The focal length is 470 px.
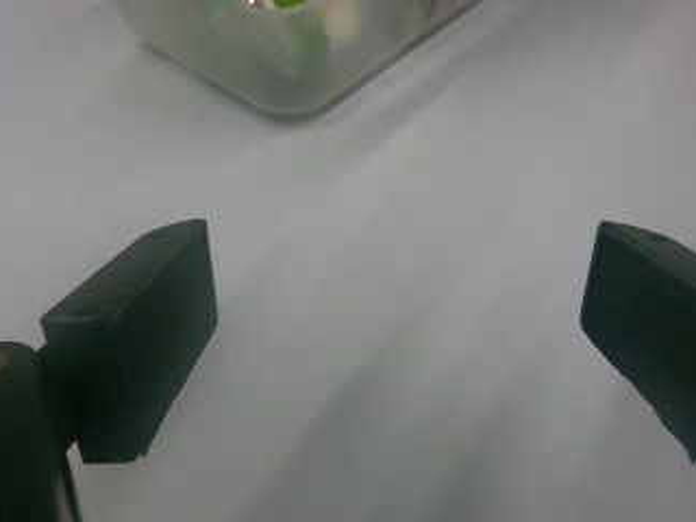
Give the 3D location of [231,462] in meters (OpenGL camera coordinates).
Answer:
(-0.030, -0.052, -0.123)

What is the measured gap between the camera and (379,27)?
0.191 meters

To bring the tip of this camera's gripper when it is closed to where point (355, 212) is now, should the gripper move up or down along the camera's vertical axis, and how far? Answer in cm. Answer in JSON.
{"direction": "up", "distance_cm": 2.4}

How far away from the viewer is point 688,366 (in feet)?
0.231

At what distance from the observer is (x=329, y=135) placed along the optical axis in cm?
19.6

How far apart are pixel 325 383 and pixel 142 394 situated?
65mm

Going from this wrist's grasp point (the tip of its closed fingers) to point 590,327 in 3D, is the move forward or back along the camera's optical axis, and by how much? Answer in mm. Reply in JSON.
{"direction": "back", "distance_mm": 18}

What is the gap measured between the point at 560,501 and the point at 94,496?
0.116 metres

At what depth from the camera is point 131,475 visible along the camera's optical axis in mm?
123

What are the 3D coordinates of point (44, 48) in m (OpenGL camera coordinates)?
(-0.160, 0.112, -0.254)

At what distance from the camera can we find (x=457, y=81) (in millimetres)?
212

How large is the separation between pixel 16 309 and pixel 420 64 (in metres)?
0.191

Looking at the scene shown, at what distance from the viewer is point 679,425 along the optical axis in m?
0.073

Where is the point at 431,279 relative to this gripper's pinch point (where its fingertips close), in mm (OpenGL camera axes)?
(12, 0, -40)

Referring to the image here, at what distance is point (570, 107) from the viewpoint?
7.76 inches

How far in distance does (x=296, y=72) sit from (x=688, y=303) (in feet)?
0.507

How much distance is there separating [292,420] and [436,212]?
86mm

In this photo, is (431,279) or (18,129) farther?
(18,129)

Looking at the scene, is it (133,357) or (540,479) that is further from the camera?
(540,479)

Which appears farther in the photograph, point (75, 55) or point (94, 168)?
point (75, 55)

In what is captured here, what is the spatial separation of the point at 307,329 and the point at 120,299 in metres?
0.076

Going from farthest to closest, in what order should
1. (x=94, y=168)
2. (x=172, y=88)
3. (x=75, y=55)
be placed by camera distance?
(x=75, y=55) > (x=172, y=88) > (x=94, y=168)

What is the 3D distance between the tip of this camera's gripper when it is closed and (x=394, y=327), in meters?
0.034

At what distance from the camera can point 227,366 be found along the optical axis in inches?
5.48

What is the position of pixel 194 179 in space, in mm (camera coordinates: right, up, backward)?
(-60, 32, -187)

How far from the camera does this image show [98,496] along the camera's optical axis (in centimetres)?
12.1

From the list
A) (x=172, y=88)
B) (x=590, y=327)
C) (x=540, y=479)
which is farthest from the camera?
(x=172, y=88)
